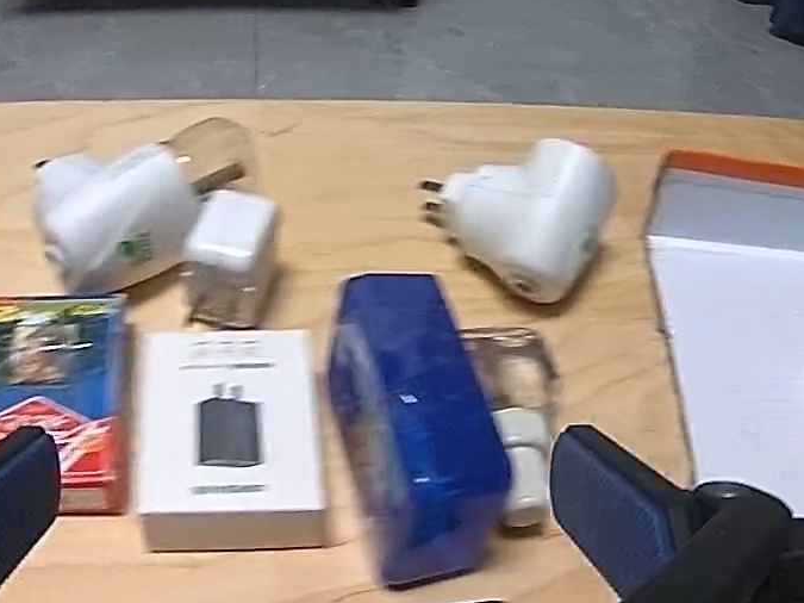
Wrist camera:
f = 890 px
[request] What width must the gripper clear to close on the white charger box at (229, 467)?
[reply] 56 millimetres
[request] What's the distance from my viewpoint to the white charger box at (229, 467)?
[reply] 257 millimetres
